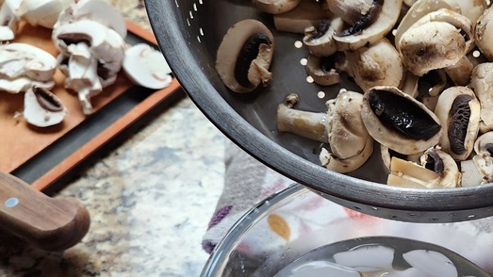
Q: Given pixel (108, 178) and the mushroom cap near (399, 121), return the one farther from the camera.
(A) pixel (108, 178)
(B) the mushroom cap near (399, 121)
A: A
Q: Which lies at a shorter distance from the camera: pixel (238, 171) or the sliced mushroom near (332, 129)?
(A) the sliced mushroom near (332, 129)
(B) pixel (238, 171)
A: A
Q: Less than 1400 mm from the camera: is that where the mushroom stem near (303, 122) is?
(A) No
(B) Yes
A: B
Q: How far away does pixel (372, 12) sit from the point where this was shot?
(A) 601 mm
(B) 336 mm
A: A
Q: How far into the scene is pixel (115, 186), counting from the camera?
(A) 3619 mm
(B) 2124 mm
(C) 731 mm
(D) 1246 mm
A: C
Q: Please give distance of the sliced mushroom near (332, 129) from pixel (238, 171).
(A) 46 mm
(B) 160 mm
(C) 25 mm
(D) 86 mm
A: B
